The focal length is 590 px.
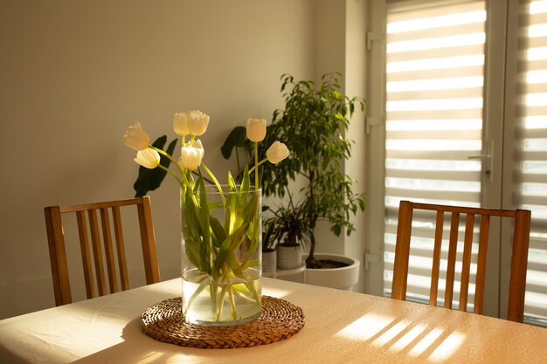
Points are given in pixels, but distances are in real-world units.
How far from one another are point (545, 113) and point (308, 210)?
1554 millimetres

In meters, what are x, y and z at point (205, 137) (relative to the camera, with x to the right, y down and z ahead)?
(-0.40, -0.26, 3.48)

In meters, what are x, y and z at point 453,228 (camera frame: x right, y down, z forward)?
(0.59, 0.15, 1.93)

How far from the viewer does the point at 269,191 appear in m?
3.65

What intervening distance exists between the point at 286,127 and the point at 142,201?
1.60 meters

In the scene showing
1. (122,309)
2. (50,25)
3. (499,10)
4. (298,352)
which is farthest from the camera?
(499,10)

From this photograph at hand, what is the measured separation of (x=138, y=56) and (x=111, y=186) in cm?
69

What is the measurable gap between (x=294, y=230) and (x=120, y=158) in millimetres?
1189

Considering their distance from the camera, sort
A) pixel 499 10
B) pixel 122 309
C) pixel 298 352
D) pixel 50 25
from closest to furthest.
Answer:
pixel 298 352
pixel 122 309
pixel 50 25
pixel 499 10

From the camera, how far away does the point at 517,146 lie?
146 inches

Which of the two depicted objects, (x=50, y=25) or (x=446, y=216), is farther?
(x=446, y=216)

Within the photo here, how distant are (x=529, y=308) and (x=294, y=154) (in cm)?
177

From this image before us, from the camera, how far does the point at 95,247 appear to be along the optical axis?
77.6 inches

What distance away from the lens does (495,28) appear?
375 cm

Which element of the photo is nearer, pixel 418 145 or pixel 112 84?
pixel 112 84

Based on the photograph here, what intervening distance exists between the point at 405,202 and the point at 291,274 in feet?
5.48

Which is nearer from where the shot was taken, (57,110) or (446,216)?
(57,110)

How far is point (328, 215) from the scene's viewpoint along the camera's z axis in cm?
400

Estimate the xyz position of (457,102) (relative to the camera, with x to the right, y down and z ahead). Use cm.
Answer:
(123, -53, 396)

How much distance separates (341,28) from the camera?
4.11 meters

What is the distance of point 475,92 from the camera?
12.7 feet

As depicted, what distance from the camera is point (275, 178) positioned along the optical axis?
362 cm

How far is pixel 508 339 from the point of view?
1420 mm
